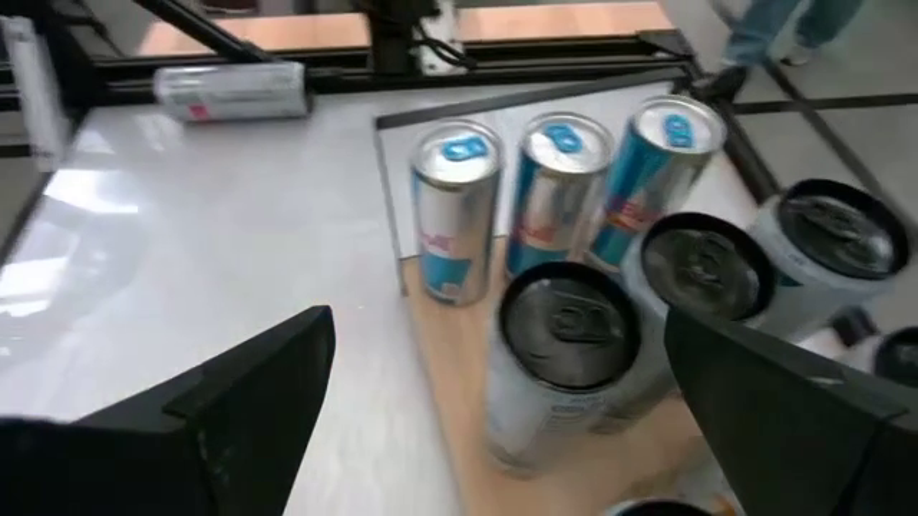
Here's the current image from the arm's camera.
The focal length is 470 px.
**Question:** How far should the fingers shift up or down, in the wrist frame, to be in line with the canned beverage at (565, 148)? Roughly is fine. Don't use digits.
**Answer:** twenty-two millimetres up

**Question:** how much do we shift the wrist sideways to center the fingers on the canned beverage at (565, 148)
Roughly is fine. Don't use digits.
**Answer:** fifty millimetres to the right

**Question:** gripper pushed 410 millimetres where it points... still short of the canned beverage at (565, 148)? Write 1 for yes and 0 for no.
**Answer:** 0

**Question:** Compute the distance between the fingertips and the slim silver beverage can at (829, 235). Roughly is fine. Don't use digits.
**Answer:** one hundred seventy-seven millimetres

